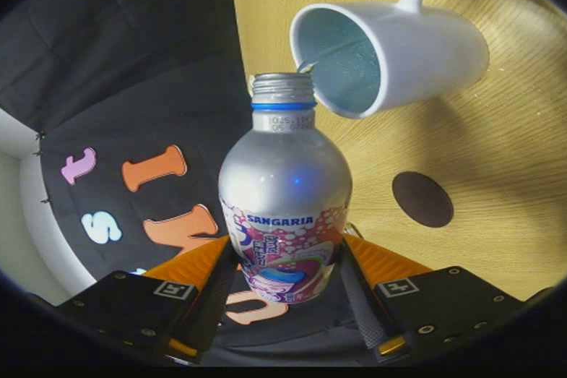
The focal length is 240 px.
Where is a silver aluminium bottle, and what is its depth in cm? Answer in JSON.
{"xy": [284, 177], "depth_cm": 9.0}
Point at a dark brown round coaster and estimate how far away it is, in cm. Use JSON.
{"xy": [422, 199], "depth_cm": 20.4}
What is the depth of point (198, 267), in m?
0.098
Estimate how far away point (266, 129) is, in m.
0.099
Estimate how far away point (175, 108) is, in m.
0.679
